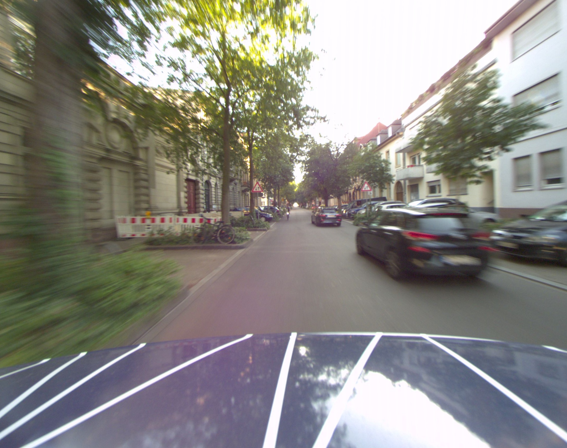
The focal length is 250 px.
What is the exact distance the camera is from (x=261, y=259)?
321 inches

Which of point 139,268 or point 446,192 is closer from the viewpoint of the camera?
point 139,268

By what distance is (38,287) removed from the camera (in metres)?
2.79

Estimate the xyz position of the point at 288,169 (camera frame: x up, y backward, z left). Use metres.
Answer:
(5.65, -25.68, -0.55)

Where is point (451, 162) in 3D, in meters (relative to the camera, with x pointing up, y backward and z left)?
(1.99, -7.73, -5.41)

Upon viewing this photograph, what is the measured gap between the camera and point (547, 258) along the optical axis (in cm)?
537

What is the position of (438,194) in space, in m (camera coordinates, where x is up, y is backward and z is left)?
(2.38, -19.57, -12.45)

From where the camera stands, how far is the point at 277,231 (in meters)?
17.1

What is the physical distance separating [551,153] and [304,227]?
13646 mm

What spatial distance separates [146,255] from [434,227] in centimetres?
909

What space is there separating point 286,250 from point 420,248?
19.2 feet

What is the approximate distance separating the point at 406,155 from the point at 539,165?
1407 centimetres

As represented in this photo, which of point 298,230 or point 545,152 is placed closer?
point 545,152

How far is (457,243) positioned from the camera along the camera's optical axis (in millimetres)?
3993

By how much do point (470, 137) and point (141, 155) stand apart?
15.2 metres

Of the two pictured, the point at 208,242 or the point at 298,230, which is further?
the point at 298,230

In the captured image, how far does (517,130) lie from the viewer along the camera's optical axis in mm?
6990

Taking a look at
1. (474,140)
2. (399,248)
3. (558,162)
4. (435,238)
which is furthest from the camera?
(558,162)

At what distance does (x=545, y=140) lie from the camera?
10593 mm

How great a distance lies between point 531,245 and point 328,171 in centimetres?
2623

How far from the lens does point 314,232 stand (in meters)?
15.6

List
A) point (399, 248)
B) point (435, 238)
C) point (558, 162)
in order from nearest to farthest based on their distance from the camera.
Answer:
point (435, 238)
point (399, 248)
point (558, 162)

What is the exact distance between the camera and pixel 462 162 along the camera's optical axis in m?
7.97
